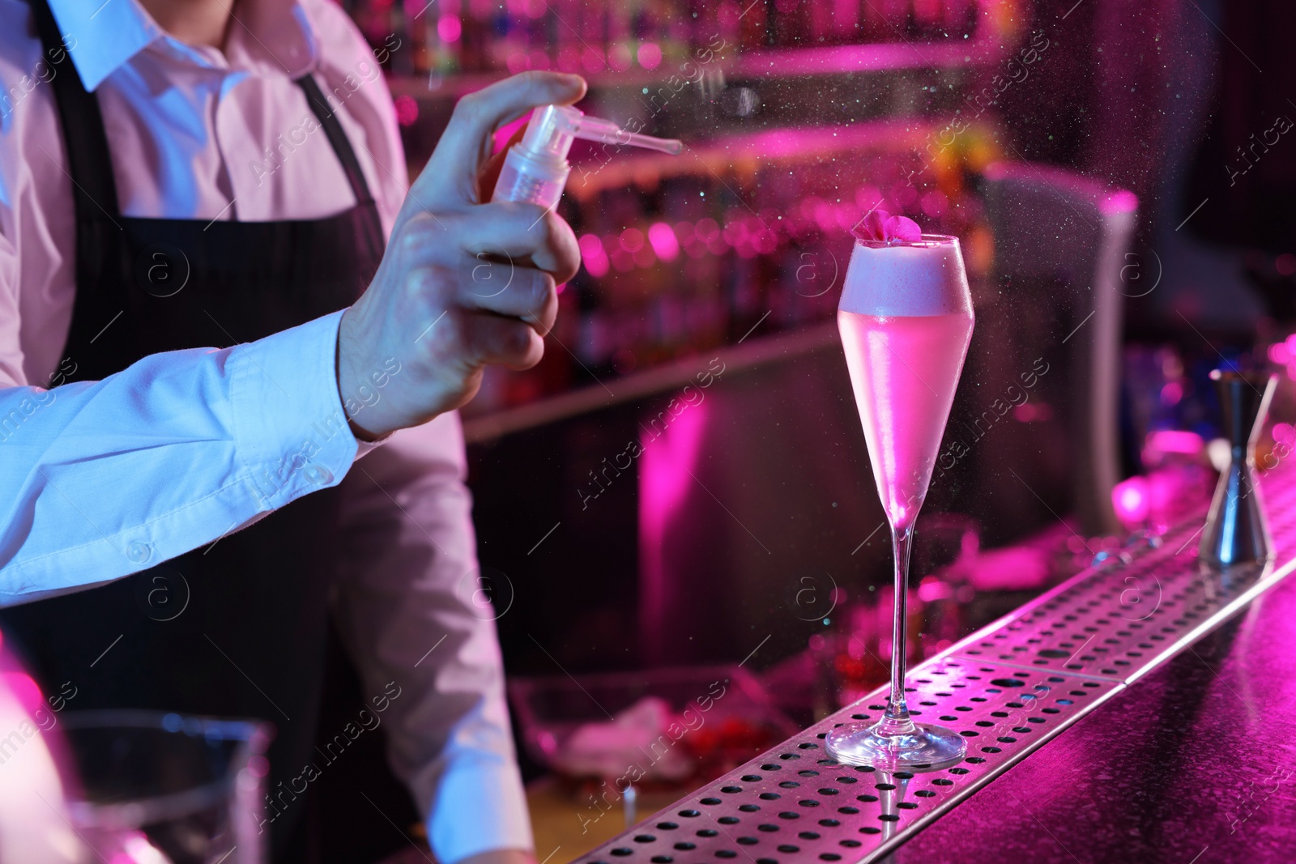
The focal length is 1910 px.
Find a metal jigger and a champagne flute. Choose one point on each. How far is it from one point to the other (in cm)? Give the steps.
Metal jigger: pixel (1238, 481), depth ≈ 111.6 cm
Champagne flute: pixel (901, 436), depth ≈ 83.0 cm
Difference in the image plane ≈ 23.7 cm
Depth difference = 111.6 − 83.0 = 28.6 cm
Straight-line distance = √(difference in the image plane² + depth difference²) = √(23.7² + 28.6²) = 37.1 cm
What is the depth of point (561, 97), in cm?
76.9
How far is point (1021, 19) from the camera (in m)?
1.023
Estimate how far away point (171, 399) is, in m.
0.879
